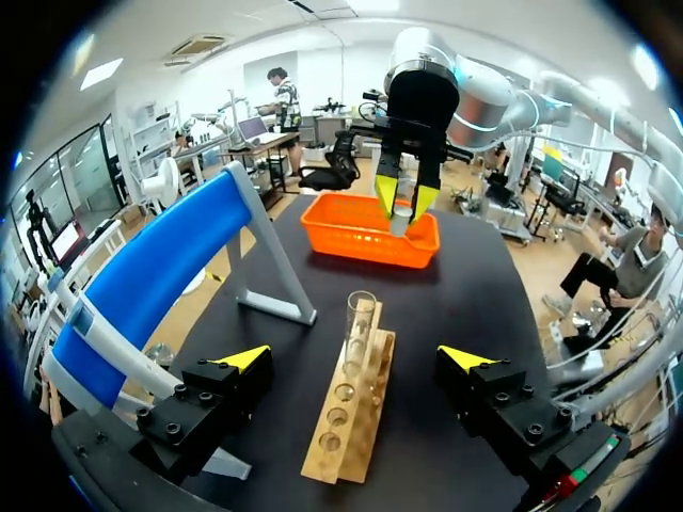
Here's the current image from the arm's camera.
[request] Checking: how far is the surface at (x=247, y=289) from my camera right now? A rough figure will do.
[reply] Approximately 40 cm.
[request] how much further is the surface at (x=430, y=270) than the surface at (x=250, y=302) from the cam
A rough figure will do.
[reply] Approximately 9 cm.
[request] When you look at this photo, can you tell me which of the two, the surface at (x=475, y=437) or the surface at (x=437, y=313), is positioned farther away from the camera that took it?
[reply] The surface at (x=437, y=313).
